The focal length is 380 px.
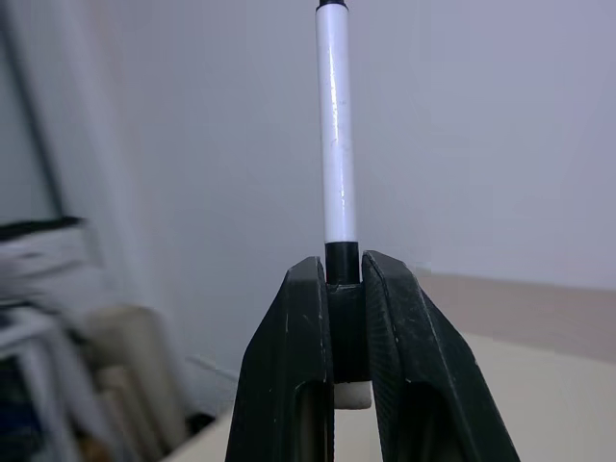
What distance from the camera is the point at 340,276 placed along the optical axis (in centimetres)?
9.2

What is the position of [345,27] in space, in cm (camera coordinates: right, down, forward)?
(1.0, -5.5, 10.2)

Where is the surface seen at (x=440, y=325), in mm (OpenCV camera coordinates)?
(24, 17, 68)

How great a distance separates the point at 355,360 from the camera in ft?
0.274

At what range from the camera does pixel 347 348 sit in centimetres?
8.4

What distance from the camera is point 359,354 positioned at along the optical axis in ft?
0.275

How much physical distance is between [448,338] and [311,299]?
0.025m

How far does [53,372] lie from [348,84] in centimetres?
109.5

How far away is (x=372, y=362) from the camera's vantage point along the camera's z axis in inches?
2.83

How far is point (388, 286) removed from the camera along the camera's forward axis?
76 millimetres

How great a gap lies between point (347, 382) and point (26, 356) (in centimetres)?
102.7

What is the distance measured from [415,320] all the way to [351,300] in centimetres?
2.2

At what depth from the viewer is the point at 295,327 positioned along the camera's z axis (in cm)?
6.7

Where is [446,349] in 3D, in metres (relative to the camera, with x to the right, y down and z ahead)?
(0.023, 0.020, 0.063)

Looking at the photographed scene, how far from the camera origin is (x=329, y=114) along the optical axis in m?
0.098

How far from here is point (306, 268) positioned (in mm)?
91
